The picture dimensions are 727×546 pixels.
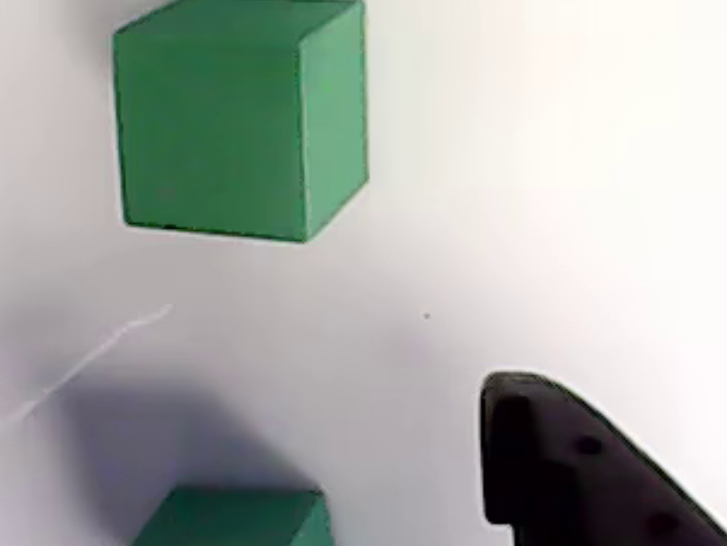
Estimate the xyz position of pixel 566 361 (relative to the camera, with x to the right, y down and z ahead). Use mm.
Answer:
(23, 10, 149)

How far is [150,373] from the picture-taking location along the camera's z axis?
16.2cm

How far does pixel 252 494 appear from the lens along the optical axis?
0.532 feet

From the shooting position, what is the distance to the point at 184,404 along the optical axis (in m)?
0.162

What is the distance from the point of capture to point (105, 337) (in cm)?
16.2

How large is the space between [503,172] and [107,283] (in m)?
0.050

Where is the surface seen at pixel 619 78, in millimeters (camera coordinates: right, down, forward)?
(27, -20, 137)

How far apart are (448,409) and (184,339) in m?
0.033

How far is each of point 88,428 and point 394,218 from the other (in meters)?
0.050

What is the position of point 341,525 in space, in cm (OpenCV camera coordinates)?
(-0.3, 3.2, 16.3)

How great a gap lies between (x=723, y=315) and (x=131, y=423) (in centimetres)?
7.4

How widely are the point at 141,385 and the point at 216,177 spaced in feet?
0.145

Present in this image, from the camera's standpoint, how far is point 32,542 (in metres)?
0.174

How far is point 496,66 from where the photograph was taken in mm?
139

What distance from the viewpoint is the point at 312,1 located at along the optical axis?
0.137m

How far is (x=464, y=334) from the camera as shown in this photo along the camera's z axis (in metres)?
0.151

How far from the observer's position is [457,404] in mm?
155

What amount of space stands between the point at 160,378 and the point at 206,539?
0.022 m
